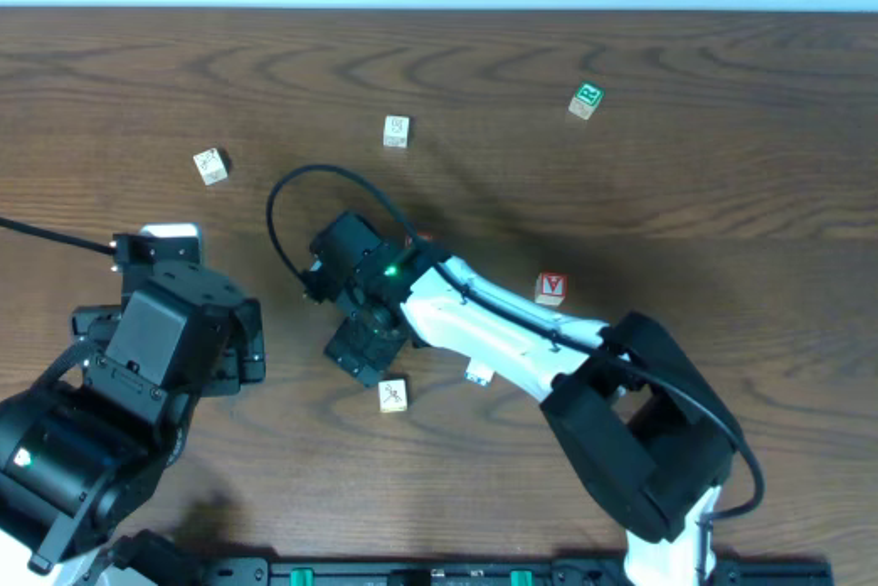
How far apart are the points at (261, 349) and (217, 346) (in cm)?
13.1
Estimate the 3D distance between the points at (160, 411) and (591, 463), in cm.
26.0
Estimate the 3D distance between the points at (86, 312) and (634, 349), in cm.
38.4
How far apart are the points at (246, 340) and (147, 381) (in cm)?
15.7
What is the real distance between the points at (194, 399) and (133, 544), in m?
0.266
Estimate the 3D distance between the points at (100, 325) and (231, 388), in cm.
10.4
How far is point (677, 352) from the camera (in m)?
0.483
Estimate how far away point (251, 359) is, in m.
0.590
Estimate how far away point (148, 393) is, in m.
0.430
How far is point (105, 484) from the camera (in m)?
0.387
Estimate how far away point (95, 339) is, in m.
0.549
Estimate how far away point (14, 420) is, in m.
0.394
